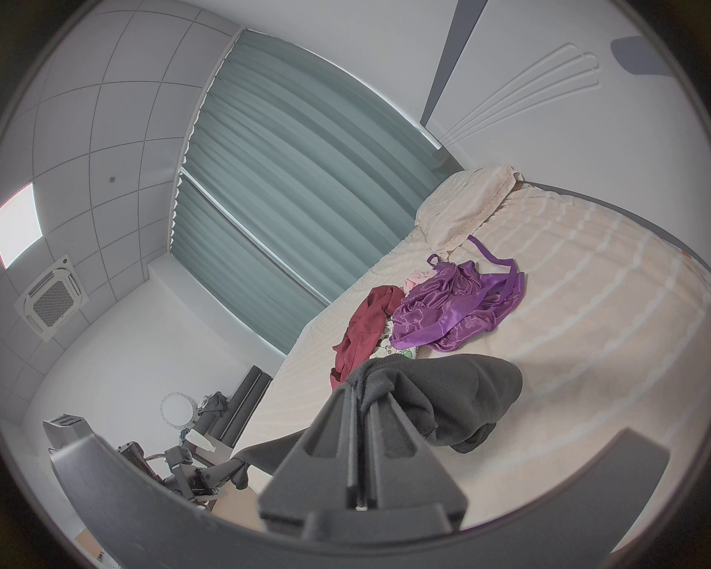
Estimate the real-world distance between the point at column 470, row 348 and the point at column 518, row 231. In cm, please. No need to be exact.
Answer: About 35 cm apart.
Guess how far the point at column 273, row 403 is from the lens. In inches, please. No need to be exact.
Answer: It's about 41 in away.
